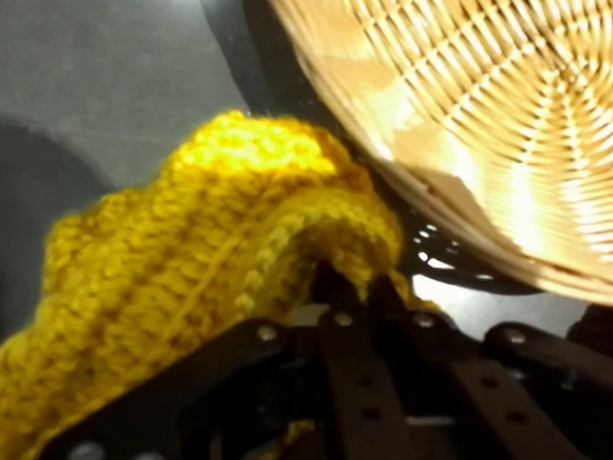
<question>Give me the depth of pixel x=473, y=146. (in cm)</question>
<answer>The distance from the camera to pixel x=473, y=146 is 18.6 centimetres.</answer>
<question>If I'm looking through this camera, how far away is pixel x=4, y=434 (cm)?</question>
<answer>The z-distance from the camera to pixel x=4, y=434 is 12.7 centimetres.</answer>
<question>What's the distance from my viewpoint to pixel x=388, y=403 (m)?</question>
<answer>The camera sees pixel x=388, y=403 at a depth of 0.093 metres.</answer>
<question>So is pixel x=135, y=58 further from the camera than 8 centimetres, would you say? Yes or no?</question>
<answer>Yes</answer>
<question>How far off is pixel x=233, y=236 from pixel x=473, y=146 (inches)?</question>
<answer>The direct distance between pixel x=473, y=146 and pixel x=233, y=236 works out to 3.5 inches.</answer>
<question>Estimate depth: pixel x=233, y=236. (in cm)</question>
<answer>The distance from the camera to pixel x=233, y=236 is 14.9 centimetres.</answer>
